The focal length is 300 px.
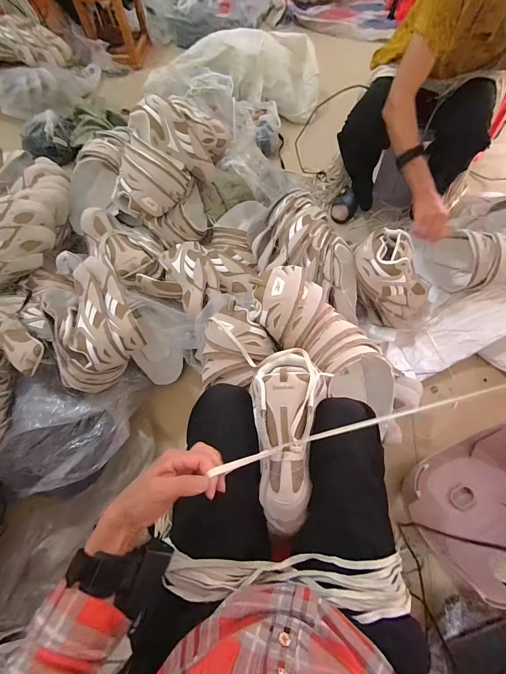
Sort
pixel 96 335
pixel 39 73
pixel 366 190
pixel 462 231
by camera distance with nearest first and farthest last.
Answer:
pixel 96 335
pixel 462 231
pixel 366 190
pixel 39 73

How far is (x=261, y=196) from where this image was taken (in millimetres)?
1086

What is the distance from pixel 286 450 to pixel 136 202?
0.710m

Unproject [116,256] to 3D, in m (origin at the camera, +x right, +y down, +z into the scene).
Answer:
(-0.370, -0.219, 0.826)

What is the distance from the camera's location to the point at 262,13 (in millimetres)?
1777

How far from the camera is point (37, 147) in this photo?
1.332 meters

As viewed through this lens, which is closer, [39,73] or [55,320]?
[55,320]

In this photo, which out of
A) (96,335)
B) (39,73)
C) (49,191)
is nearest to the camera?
(96,335)

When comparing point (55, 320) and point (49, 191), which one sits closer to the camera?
point (55, 320)

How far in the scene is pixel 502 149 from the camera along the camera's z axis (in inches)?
49.26

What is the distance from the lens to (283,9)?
1.785m

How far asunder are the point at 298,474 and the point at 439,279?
31.97 inches

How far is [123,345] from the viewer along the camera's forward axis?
2.212 ft

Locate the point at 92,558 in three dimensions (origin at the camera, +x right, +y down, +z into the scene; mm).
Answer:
(-162, 223, 306)

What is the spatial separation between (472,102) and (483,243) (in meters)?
0.366

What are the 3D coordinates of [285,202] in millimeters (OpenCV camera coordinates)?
(89, -371, 838)

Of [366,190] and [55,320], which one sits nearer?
[55,320]

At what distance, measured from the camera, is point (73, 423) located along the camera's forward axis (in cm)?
73.5

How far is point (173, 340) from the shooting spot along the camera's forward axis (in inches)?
34.45

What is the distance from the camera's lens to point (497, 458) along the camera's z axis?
0.736 metres

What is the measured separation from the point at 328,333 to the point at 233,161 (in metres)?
0.772

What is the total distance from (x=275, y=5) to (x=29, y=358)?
234.2cm

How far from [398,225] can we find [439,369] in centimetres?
54.2
